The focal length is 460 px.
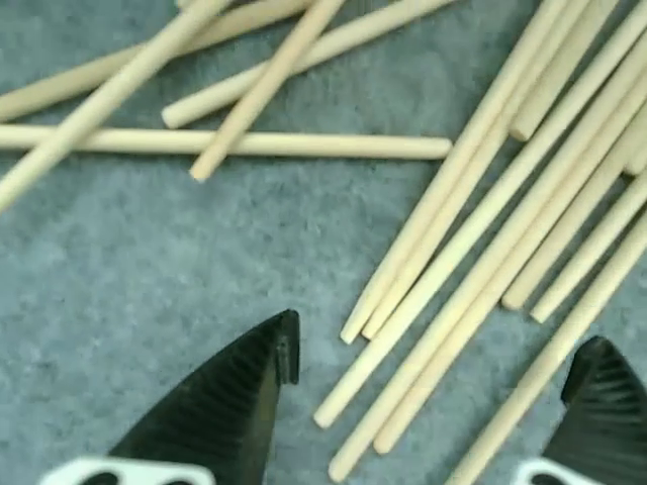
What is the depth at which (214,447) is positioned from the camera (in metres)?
0.084

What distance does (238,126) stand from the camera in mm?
140

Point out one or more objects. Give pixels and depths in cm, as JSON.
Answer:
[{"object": "wooden chopsticks", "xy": [450, 193], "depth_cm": 14.4}]

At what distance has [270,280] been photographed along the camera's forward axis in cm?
15.0

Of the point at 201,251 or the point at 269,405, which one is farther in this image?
the point at 201,251

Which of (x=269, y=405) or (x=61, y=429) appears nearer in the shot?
(x=269, y=405)

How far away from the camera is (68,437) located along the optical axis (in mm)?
155

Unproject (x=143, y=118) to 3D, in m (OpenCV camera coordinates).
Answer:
(-0.058, -0.041, 0.150)

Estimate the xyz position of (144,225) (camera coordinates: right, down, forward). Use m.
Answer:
(-0.058, -0.006, 0.150)

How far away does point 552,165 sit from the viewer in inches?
5.67

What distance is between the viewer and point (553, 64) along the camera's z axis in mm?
141

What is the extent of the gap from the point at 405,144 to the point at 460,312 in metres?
0.056

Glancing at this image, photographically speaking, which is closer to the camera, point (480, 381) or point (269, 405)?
point (269, 405)

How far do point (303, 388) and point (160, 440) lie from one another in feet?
0.240

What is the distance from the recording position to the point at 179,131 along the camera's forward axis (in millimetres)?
143

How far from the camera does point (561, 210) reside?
145 millimetres

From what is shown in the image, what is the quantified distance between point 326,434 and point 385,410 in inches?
0.86

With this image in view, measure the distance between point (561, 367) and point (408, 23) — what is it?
120 mm
